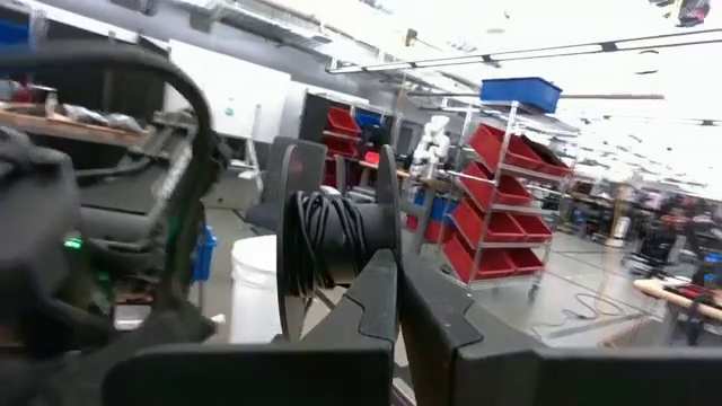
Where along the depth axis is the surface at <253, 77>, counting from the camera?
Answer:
471.4 cm
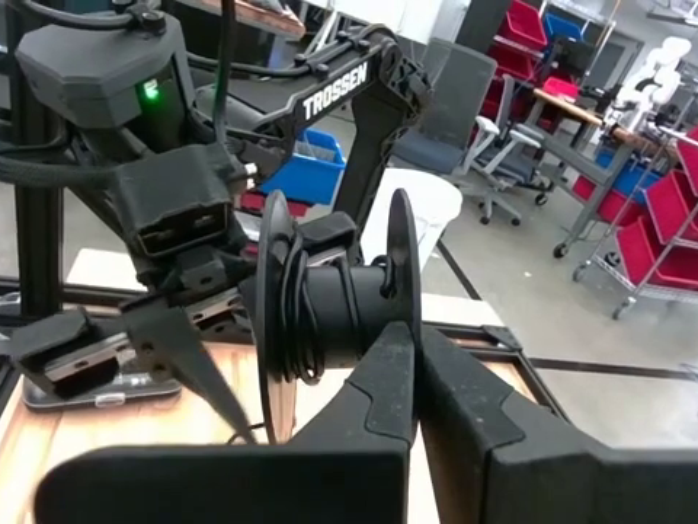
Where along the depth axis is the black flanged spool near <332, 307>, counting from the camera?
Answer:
12.5 cm
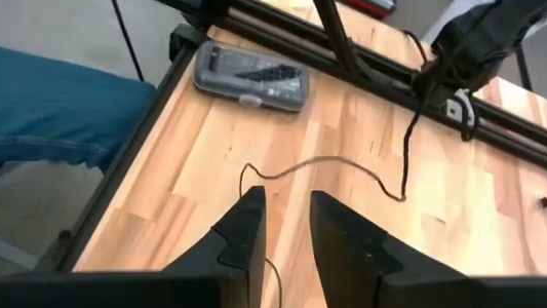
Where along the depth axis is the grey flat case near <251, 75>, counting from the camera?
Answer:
43.7 cm
